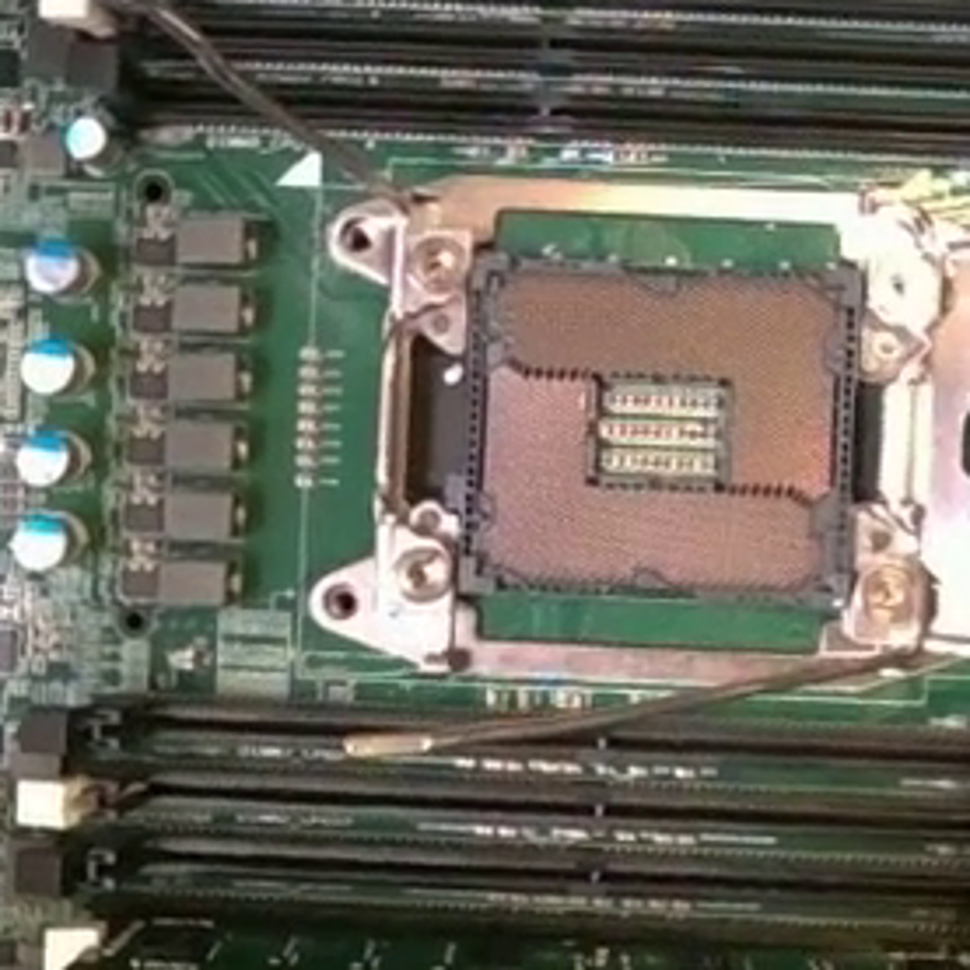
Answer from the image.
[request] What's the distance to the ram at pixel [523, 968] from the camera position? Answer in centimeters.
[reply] 19.5 cm.
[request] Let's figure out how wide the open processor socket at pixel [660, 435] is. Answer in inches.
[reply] 3.4 in.
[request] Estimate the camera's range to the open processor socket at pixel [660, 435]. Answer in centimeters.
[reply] 21.2 cm.
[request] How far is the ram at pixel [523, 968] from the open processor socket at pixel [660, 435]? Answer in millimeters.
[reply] 81 mm.
